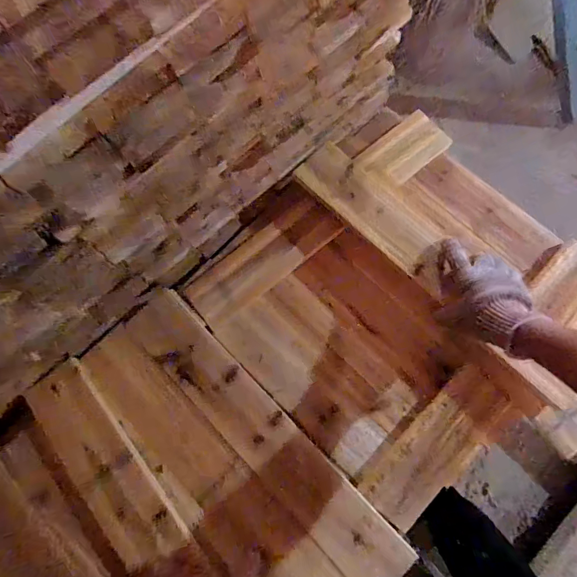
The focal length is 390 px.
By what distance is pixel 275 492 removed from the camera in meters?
0.54

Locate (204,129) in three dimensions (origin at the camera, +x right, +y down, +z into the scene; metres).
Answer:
(-0.092, -0.173, 0.431)

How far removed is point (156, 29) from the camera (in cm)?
31.5

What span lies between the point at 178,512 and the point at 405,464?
0.33 meters

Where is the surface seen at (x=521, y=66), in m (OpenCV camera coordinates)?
(0.750, -0.714, 1.249)

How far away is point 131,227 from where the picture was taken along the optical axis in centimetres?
48.8

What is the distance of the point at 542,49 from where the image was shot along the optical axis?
138.9 centimetres

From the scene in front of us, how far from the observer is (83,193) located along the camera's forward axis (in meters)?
0.38

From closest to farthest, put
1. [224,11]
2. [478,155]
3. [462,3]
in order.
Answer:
[224,11] → [462,3] → [478,155]

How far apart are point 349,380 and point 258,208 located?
318 mm

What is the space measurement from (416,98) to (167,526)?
1.42 m

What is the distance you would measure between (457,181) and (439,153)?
5.8 centimetres

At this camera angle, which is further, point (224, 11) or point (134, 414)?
point (134, 414)

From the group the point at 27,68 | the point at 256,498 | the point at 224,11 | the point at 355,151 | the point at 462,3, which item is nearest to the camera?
the point at 27,68

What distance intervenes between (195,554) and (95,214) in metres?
0.46

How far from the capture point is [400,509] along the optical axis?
55.3 centimetres

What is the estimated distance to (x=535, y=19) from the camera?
55.03 inches

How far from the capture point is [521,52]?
4.923 ft

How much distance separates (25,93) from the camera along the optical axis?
0.943 ft

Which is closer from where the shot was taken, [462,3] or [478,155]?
[462,3]

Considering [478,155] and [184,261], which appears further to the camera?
[478,155]

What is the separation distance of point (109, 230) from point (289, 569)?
0.49 meters

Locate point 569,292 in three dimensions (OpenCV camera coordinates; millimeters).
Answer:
(440, 7, 602)
